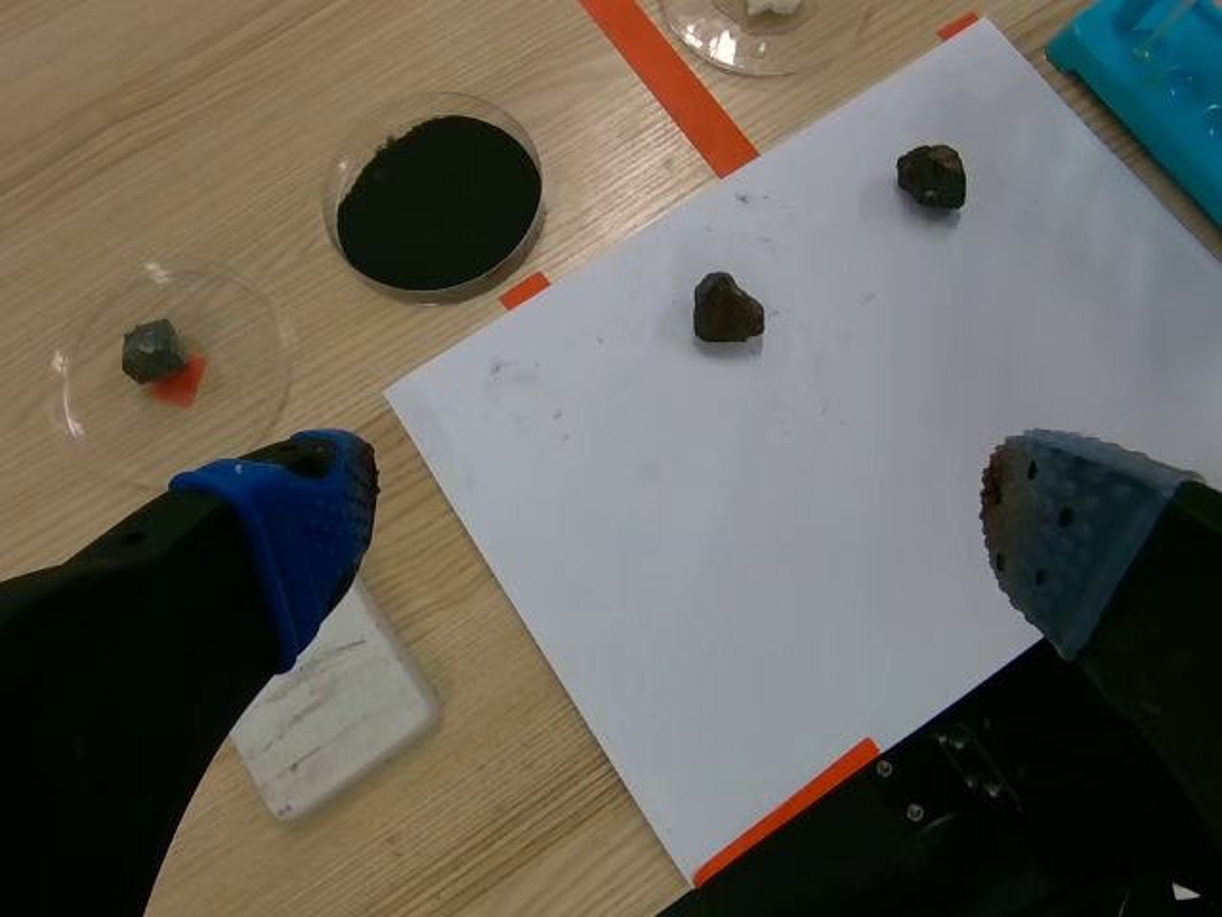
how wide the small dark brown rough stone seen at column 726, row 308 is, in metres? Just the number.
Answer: 0.025
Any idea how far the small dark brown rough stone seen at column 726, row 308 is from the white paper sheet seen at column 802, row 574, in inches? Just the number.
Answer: 3.9
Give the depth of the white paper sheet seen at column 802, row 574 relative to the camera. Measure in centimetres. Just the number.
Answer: 26.7
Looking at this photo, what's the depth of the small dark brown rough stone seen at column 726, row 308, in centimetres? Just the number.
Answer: 27.3
